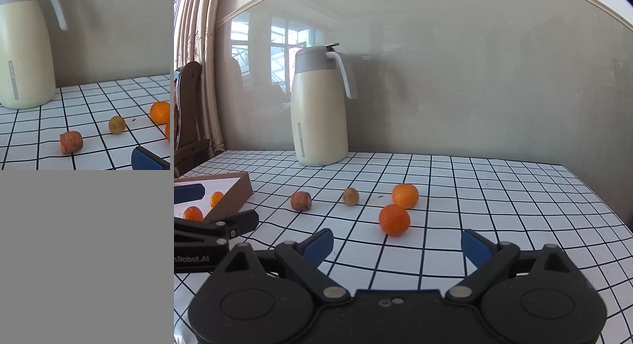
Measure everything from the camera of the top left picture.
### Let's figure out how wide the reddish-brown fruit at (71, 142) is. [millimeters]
31 mm

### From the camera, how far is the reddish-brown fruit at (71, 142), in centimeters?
27.6 cm

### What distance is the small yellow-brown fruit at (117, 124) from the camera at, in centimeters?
30.7 cm

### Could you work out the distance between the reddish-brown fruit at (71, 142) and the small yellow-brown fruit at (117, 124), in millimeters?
78 mm

